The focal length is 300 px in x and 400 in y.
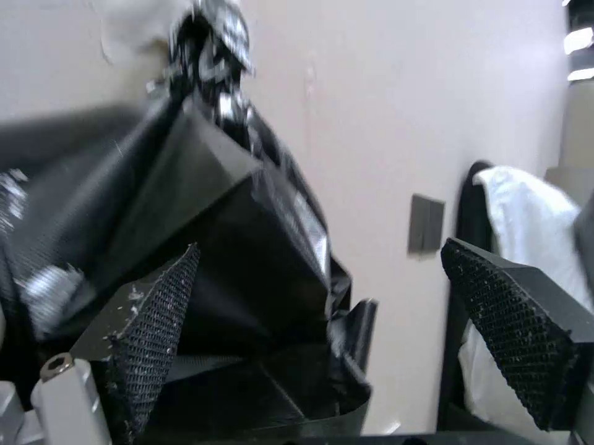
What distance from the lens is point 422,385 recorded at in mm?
616

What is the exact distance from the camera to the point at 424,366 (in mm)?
622

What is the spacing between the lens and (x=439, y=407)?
0.606 metres
